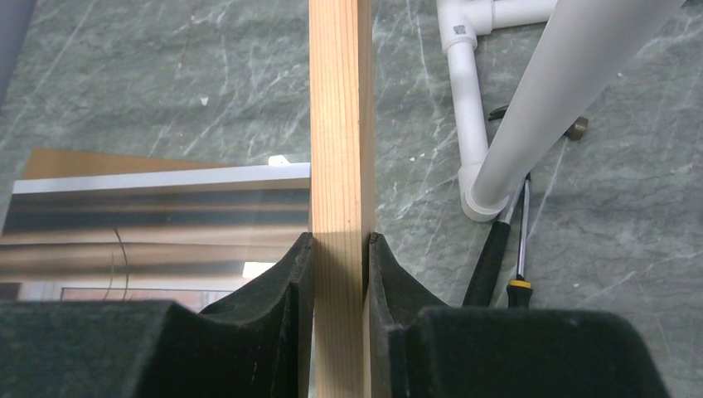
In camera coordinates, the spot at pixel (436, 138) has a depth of 35.6 centimetres.
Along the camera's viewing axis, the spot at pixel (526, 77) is 12.8 centimetres out.
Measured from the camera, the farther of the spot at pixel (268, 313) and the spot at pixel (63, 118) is the spot at pixel (63, 118).
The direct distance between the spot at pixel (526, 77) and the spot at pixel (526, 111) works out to 1.5 centimetres.
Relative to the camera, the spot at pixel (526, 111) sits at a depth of 13.9 centimetres.
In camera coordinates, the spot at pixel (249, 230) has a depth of 36.9 centimetres.
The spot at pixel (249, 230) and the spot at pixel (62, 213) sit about 25.1 centimetres from each other.
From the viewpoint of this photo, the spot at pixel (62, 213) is 42.7 centimetres away.
